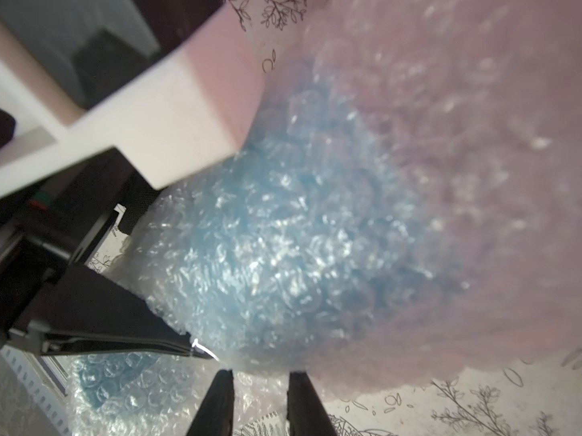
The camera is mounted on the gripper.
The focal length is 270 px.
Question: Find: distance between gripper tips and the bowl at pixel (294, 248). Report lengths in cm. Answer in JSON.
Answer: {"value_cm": 5.9}

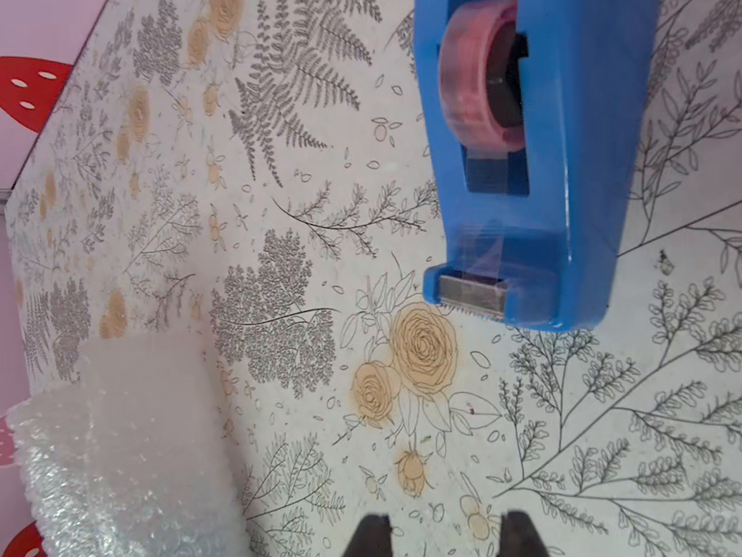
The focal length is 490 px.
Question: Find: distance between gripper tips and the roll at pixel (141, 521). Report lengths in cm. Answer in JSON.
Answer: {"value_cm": 26.7}

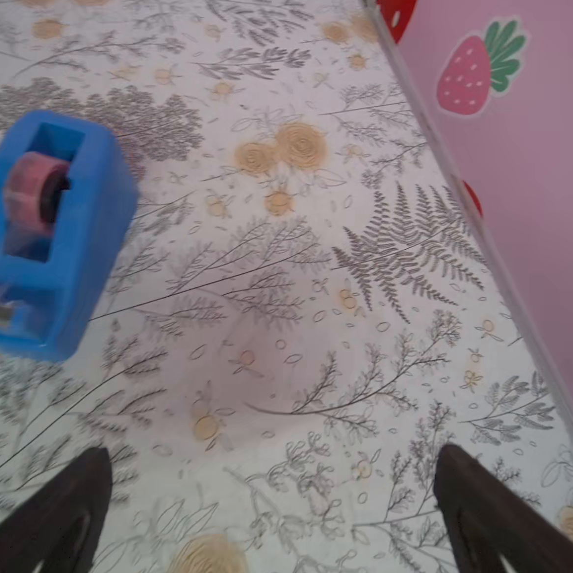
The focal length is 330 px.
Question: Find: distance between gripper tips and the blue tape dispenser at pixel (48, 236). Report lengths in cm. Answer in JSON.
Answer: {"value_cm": 15.6}

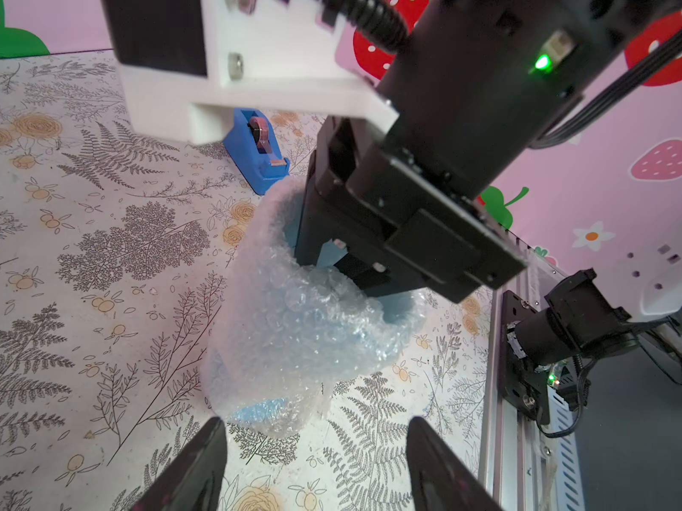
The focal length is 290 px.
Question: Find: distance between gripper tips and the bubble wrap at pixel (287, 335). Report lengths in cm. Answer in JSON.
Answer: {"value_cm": 4.0}

